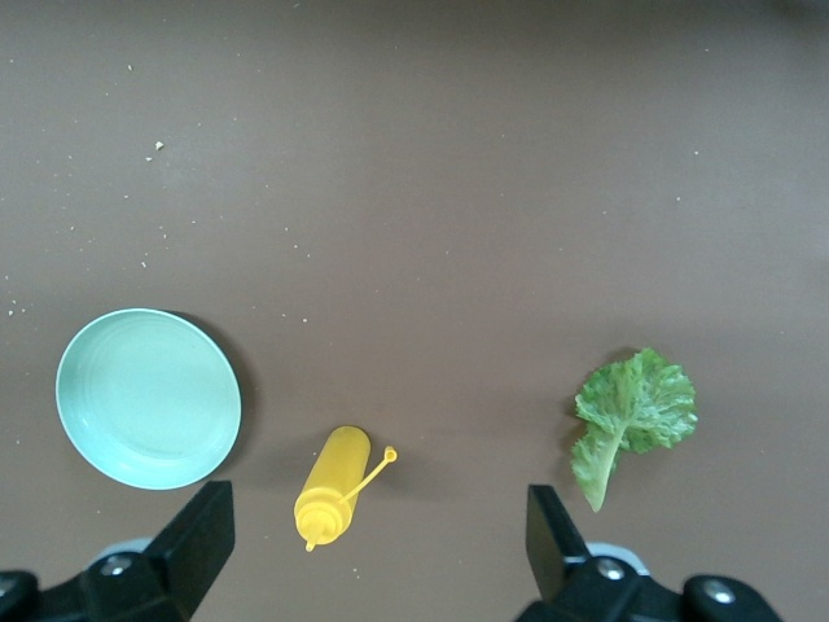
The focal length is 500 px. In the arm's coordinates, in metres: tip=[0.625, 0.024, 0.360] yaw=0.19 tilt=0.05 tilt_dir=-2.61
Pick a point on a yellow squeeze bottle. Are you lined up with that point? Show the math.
Yellow squeeze bottle: pixel (327, 502)
Spot straight below the gripper: (421, 324)
Gap right in the picture ~ -0.073 m
Gap up in the picture ~ -0.124 m
Picture right, in the arm's axes = (cos(yaw), sin(yaw)) = (cos(0.19), sin(0.19)) = (0.982, 0.189)
Picture up, in the arm's axes = (-sin(yaw), cos(yaw)) = (-0.189, 0.982)
Move = gap right * picture right + gap up * picture up = -0.073 * (0.982, 0.189) + (-0.124) * (-0.189, 0.982) = (-0.048, -0.136) m
New position = tip + move = (0.625, 0.024) + (-0.048, -0.136) = (0.577, -0.112) m
Distance to move = sqrt((-0.048)**2 + (-0.136)**2) = 0.144 m
Lined up (within 0.02 m)? 0.144 >= 0.02, so no
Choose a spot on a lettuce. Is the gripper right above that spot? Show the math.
Lettuce: pixel (635, 402)
Spot straight below the gripper: (421, 324)
Gap right in the picture ~ 0.218 m
Gap up in the picture ~ -0.079 m
Picture right, in the arm's axes = (cos(yaw), sin(yaw)) = (cos(0.19), sin(0.19)) = (0.982, 0.189)
Picture up, in the arm's axes = (-sin(yaw), cos(yaw)) = (-0.189, 0.982)
Move = gap right * picture right + gap up * picture up = 0.218 * (0.982, 0.189) + (-0.079) * (-0.189, 0.982) = (0.229, -0.036) m
New position = tip + move = (0.625, 0.024) + (0.229, -0.036) = (0.854, -0.012) m
Distance to move = sqrt(0.229**2 + (-0.036)**2) = 0.232 m
Lined up (within 0.02 m)? 0.232 >= 0.02, so no
